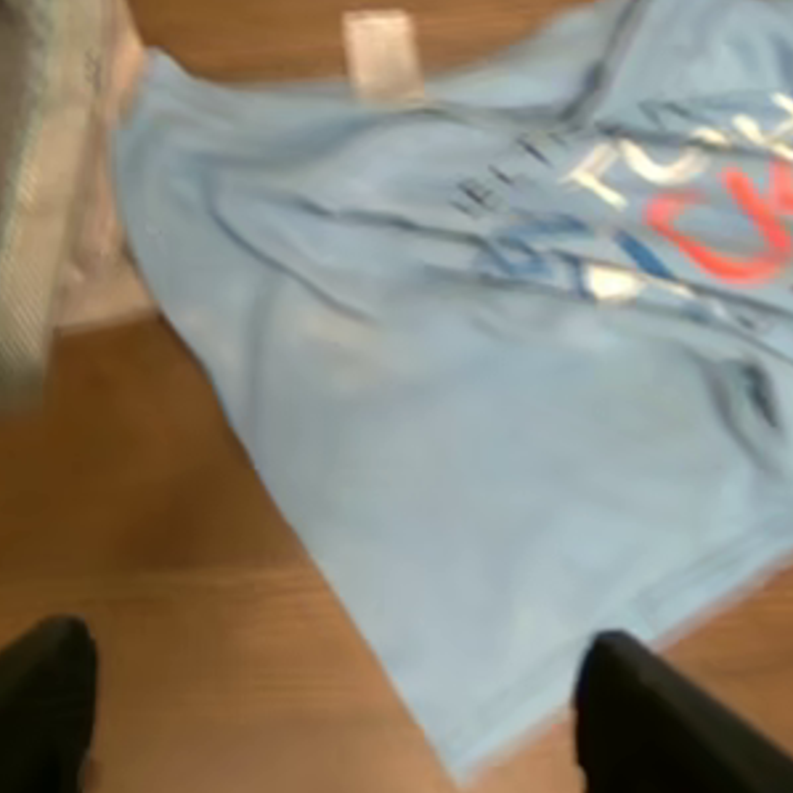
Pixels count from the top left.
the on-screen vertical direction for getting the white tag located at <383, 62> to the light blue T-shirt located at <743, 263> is down
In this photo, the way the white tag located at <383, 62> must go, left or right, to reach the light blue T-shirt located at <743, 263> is right.
